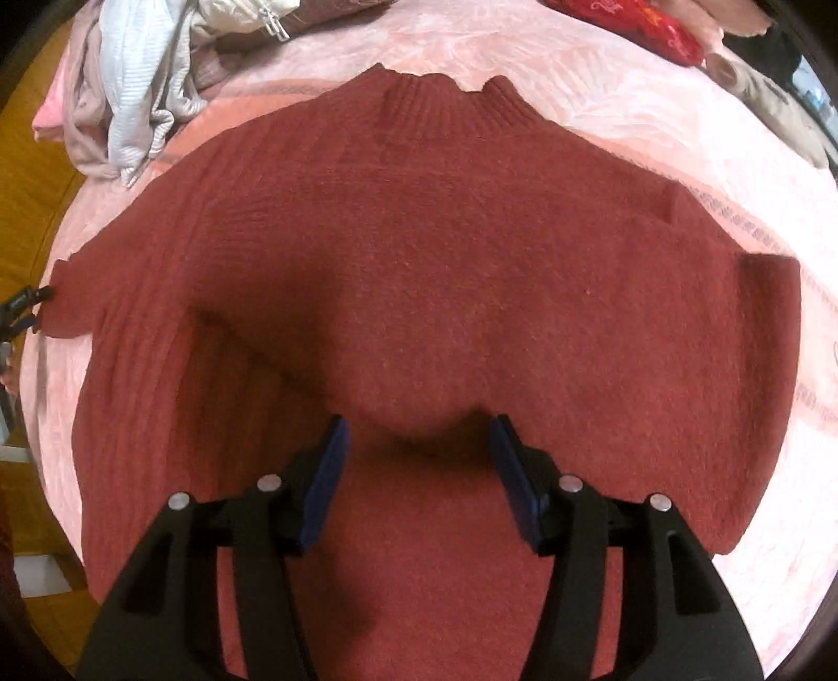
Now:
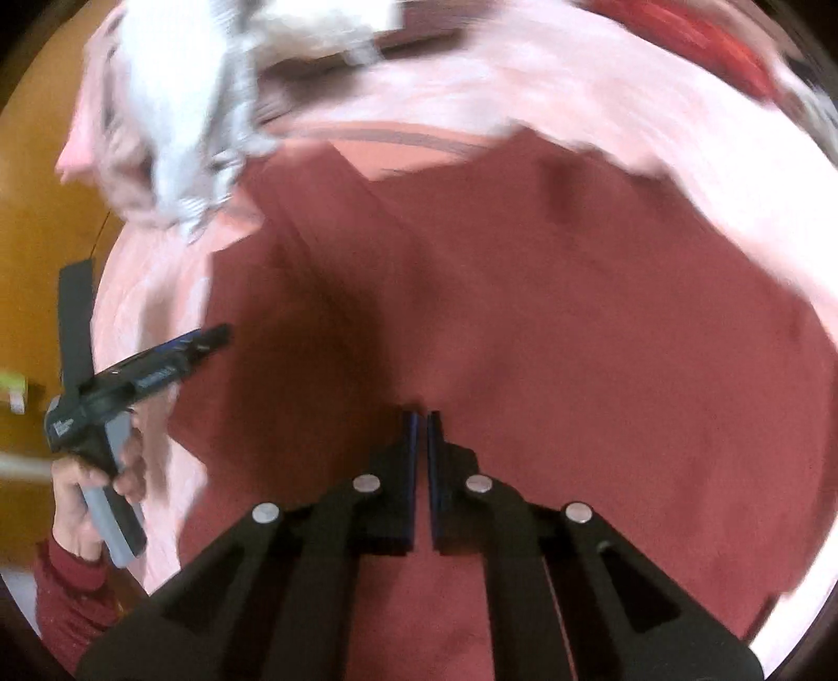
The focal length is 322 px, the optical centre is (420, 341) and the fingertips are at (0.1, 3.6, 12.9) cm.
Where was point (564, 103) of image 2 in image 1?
[437, 52]
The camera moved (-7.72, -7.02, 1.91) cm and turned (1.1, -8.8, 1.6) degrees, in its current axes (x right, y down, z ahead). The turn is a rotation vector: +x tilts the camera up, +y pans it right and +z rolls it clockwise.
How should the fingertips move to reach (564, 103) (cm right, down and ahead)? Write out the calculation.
In image 1: (437, 52)
Lens distortion: too large to triangulate
Estimated depth ≈ 18.4 cm
Right of the camera ≈ 11.5 cm
Down from the camera ≈ -19.0 cm
From the fingertips = (right, down, depth) - fingertips = (11.5, -19.0, 18.4) - (0.1, 3.6, 12.9) = (11.4, -22.6, 5.5) cm
Between the fingers? no
